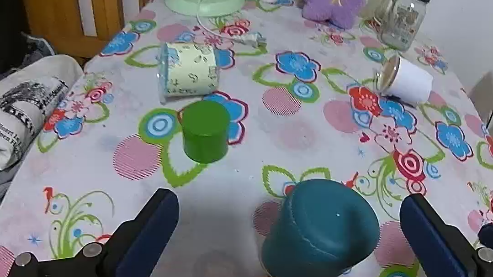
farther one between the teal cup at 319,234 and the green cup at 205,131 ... green cup
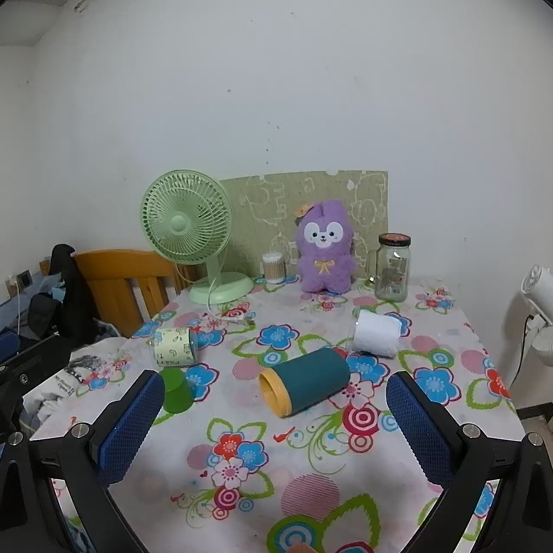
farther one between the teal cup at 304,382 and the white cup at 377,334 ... white cup
